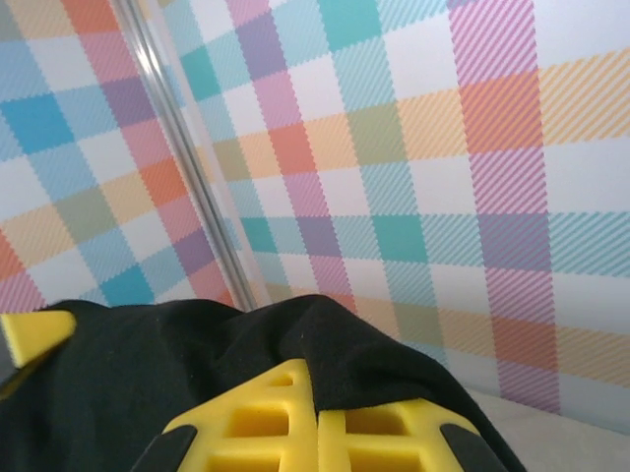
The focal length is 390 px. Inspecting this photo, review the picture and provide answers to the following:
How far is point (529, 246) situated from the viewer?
1.703 feet

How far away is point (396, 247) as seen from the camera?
0.655 m

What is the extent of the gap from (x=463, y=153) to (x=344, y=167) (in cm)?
19.7

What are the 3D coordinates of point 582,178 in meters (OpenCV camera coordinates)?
(0.317, -0.069, 0.447)

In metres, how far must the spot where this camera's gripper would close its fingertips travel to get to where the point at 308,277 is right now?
0.744

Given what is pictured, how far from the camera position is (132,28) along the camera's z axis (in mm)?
766

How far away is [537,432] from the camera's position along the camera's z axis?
583 mm

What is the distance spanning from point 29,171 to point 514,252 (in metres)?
0.782

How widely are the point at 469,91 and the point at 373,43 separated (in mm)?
145

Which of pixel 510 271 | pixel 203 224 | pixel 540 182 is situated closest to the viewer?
pixel 540 182

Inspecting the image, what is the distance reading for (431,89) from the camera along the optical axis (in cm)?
50.4

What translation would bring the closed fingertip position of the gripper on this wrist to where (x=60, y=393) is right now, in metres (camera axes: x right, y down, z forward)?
(-0.136, 0.050, 0.114)

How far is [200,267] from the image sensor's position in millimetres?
918

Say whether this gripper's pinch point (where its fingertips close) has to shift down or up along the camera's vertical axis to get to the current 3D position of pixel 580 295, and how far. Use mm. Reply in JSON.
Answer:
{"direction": "down", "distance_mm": 42}

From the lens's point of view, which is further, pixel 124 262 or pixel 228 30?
pixel 124 262

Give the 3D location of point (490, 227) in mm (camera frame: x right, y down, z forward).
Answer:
(253, -14, 540)

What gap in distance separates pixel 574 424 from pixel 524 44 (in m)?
0.543

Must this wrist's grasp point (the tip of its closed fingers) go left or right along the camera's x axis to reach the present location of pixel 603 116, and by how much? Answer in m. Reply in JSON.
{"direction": "right", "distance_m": 0.312}

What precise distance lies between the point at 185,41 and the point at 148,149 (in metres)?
0.229

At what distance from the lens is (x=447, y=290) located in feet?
2.075

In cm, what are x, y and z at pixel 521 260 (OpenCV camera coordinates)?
(29.3, 3.2, 53.4)

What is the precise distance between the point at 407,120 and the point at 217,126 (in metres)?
0.415

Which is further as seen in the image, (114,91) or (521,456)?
(114,91)

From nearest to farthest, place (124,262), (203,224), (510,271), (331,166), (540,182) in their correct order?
1. (540,182)
2. (510,271)
3. (331,166)
4. (124,262)
5. (203,224)

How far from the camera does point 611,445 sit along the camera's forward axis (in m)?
0.537

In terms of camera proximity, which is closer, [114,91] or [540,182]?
[540,182]

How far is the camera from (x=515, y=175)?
1.604 ft
